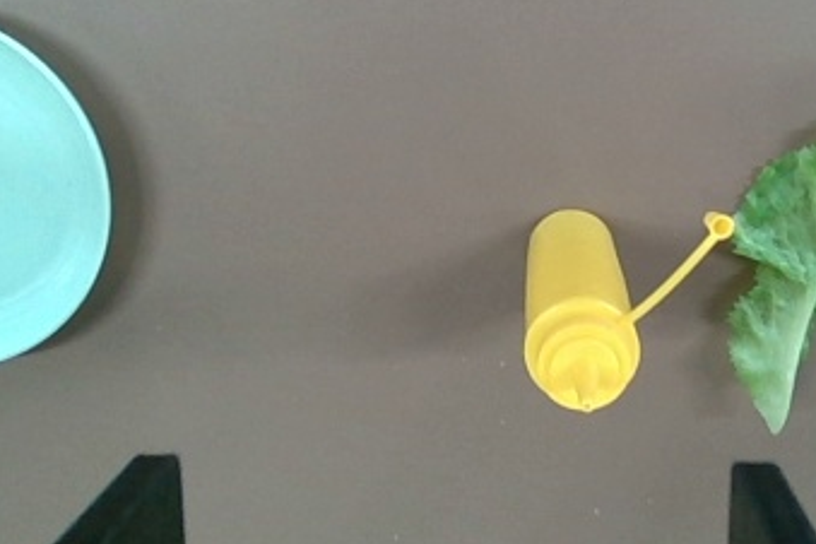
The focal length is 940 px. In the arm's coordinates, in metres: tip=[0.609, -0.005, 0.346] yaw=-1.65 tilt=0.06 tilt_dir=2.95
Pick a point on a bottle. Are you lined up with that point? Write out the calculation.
Bottle: pixel (574, 311)
Going straight down, the gripper lands at: (504, 140)
Gap right in the image ~ 0.031 m
Gap up in the image ~ -0.047 m
Image right, in the arm's axes = (cos(yaw), sin(yaw)) = (cos(-1.65), sin(-1.65)) = (-0.079, -0.997)
Image up, in the arm's axes = (-sin(yaw), cos(yaw)) = (0.997, -0.079)
Move = gap right * image right + gap up * image up = 0.031 * (-0.079, -0.997) + (-0.047) * (0.997, -0.079) = (-0.049, -0.027) m
New position = tip + move = (0.609, -0.005) + (-0.049, -0.027) = (0.560, -0.032) m
Distance to move = sqrt((-0.049)**2 + (-0.027)**2) = 0.056 m
Lined up (within 0.02 m)? 0.056 >= 0.02, so no
